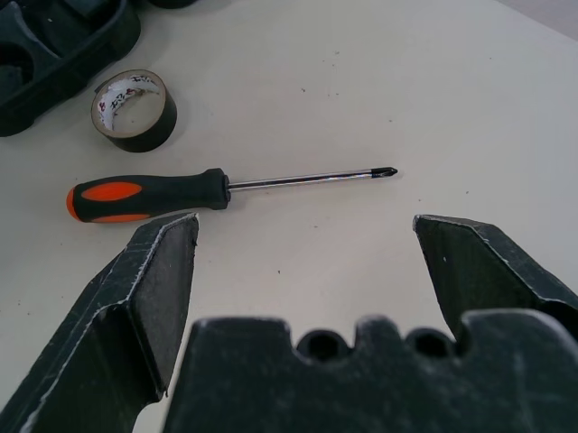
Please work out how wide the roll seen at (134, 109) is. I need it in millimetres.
49 mm.
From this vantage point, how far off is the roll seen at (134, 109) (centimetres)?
23.5 cm.
